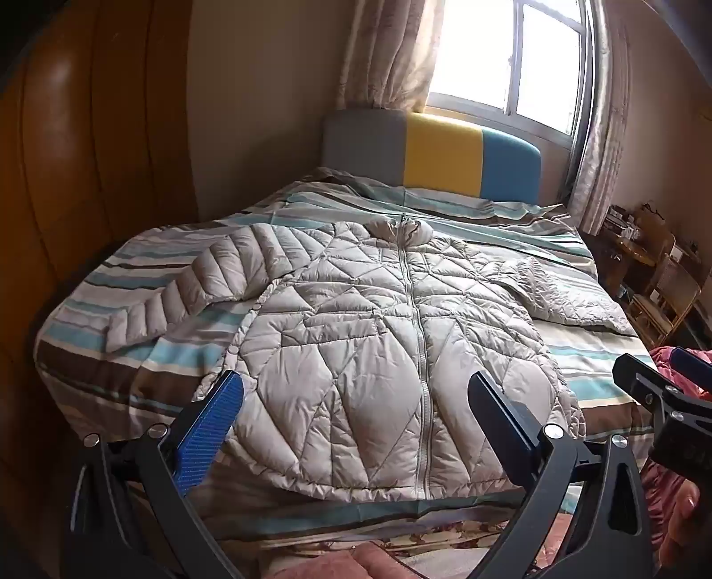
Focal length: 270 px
What is the depth value of the surface at (315, 261)?
[A] 524 mm
[B] 814 mm
-> [A] 524 mm
By what amount is the surface at (221, 209) deeper than the surface at (574, 326)?
[A] 1162 mm
[B] 2157 mm
[C] 4007 mm
[D] 625 mm
-> [A] 1162 mm
What depth would a depth sensor at the camera report for the surface at (264, 357)?
[A] 43 mm
[B] 169 mm
[C] 85 mm
[D] 333 mm
-> [D] 333 mm
Estimate how far the surface at (263, 263) lies from the surface at (221, 209) in the physical scene.
[A] 448 mm
[B] 813 mm
[C] 2677 mm
[D] 1475 mm
-> [D] 1475 mm
please estimate depth for the surface at (263, 263)
[A] 494 mm
[B] 820 mm
[C] 1362 mm
-> [A] 494 mm
Looking at this photo, what's the depth of the surface at (276, 223)?
[A] 442 mm
[B] 785 mm
-> [B] 785 mm
Can you tell how far the surface at (486, 283) is from the camera?
[A] 1144 mm
[B] 535 mm
-> [B] 535 mm
how far the surface at (264, 357) from the surface at (574, 326)
[A] 370 mm
[B] 630 mm
[C] 1073 mm
-> [B] 630 mm
